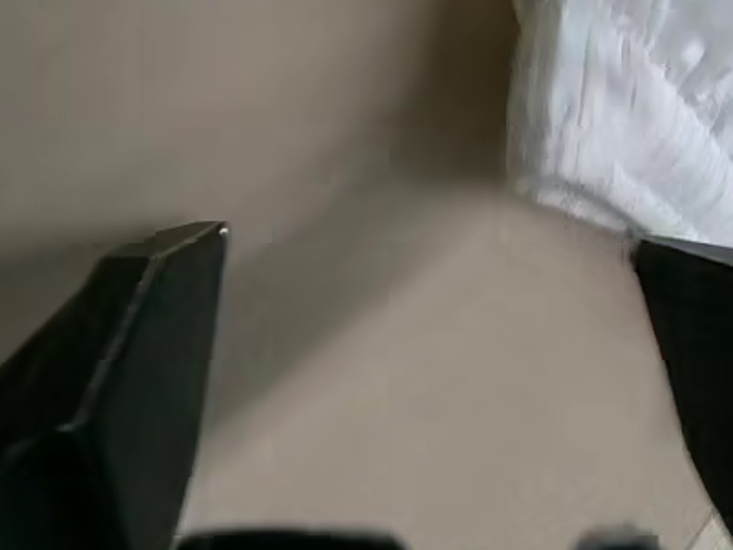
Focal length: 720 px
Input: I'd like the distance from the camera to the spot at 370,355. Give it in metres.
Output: 0.136
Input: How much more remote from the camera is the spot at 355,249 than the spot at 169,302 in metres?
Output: 0.044
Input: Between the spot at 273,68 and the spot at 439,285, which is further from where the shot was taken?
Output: spot at 439,285
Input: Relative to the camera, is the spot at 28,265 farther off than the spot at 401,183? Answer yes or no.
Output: No.
